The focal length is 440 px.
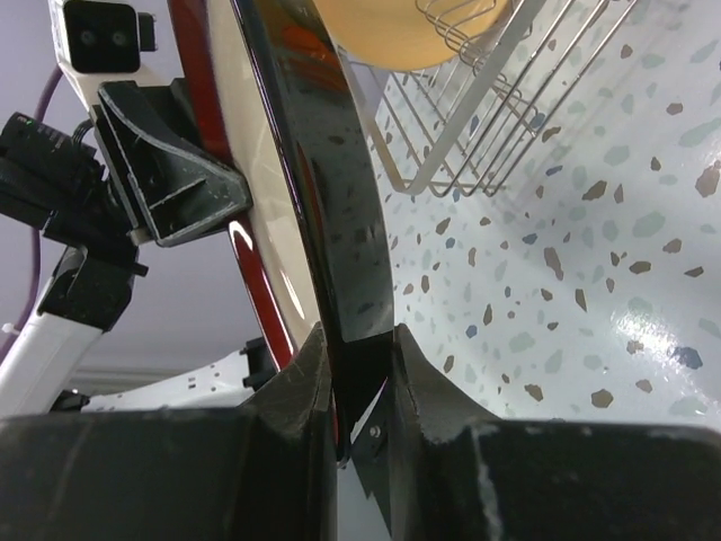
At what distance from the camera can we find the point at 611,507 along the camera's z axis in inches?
1.15

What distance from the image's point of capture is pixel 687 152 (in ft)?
0.88

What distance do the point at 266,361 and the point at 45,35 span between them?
1.651 feet

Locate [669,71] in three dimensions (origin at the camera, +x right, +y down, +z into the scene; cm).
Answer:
(19.5, -13.3, 28.4)

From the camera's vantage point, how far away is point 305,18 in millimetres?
93

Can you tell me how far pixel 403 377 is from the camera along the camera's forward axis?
0.310ft

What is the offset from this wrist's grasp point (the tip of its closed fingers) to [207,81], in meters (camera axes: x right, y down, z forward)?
(-0.077, -0.112, 0.063)

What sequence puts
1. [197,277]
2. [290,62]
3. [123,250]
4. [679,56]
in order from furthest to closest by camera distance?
1. [197,277]
2. [123,250]
3. [679,56]
4. [290,62]

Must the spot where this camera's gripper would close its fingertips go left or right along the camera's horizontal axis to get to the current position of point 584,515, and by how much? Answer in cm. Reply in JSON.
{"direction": "right", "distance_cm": 1.6}

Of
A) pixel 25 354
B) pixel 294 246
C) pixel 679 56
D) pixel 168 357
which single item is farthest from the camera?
pixel 168 357

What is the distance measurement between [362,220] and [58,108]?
705mm

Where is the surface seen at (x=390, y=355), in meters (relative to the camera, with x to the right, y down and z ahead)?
(0.005, 0.019, 0.108)

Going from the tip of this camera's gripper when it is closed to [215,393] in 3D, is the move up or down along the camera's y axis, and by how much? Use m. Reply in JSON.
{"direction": "down", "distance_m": 0.111}

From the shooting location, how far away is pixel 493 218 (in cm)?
41.3

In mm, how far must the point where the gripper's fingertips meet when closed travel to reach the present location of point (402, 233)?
417

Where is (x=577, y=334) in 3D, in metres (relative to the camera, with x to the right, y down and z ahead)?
(0.150, 0.041, 0.319)

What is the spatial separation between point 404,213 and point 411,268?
0.08 meters

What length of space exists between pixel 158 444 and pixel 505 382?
37.2 cm

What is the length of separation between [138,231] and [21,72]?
49.5 cm

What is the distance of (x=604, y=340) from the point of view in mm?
299

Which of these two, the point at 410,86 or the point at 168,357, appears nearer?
the point at 410,86

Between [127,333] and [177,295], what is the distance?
4.30 inches

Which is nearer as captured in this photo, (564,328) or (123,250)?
(564,328)

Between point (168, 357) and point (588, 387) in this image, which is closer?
point (588, 387)

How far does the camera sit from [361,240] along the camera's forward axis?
0.329 ft

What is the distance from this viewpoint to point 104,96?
24.9 centimetres

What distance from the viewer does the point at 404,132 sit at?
582 millimetres
